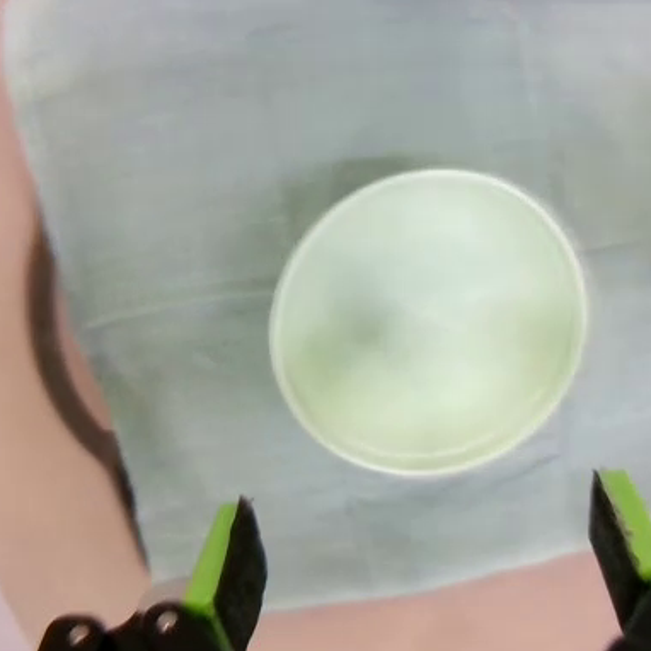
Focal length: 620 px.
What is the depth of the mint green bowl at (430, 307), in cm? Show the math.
Physical span: about 12.3 cm
Edges: (428, 171), (428, 474)
Span in the image = 474 - 171 = 303 px
Distance = focal length * physical span / span in the image = 620 * 12.3 / 303 = 25.2 cm
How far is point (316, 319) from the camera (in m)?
0.247
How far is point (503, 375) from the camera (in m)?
0.256
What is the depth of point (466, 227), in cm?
24.9
